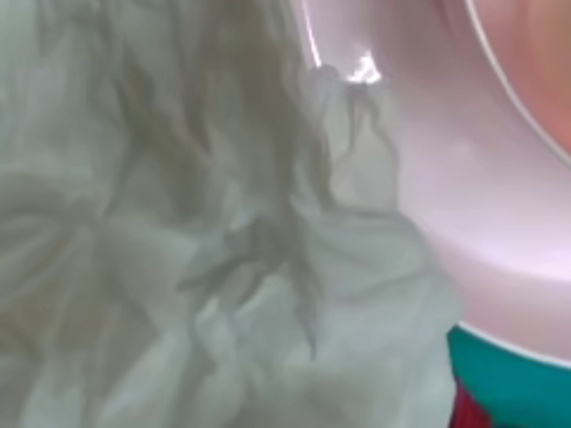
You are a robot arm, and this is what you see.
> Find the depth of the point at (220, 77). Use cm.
The point at (220, 77) sits about 12.9 cm away.
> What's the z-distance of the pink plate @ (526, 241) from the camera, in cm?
About 18.6 cm.
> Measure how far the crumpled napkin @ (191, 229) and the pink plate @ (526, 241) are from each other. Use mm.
Looks like 88 mm.
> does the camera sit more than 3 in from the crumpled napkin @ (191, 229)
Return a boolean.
true
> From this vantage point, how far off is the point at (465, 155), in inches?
7.2 in from the camera.
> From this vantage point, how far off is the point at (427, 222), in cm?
Maybe 18.2 cm.
